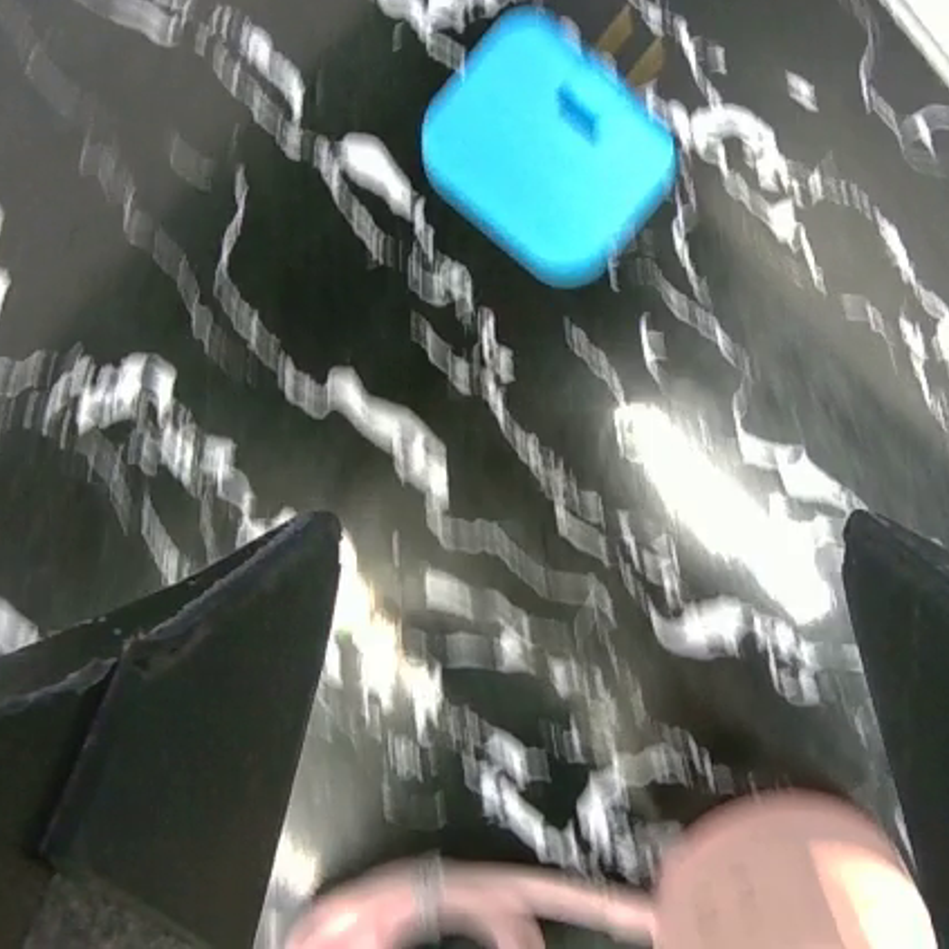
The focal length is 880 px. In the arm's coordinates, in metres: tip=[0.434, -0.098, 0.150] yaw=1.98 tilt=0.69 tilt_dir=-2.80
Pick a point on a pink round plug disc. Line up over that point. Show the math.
Pink round plug disc: at (781, 869)
Spot straight below the gripper: (568, 401)
Offset right in the picture ≈ 0.070 m
Offset up in the picture ≈ -0.159 m
Picture right, in the arm's axes = (cos(yaw), sin(yaw)) = (cos(1.98), sin(1.98)) = (-0.398, 0.917)
Picture up, in the arm's axes = (-sin(yaw), cos(yaw)) = (-0.917, -0.398)
Move = offset right · picture right + offset up · picture up = 0.070 · (-0.398, 0.917) + (-0.159) · (-0.917, -0.398) = (0.118, 0.127) m
New position = tip + move = (0.434, -0.098) + (0.118, 0.127) = (0.552, 0.029) m
Distance to move = √(0.118² + 0.127²) = 0.173 m
Lined up already (within 0.02 m)? 0.173 ≥ 0.02, so no
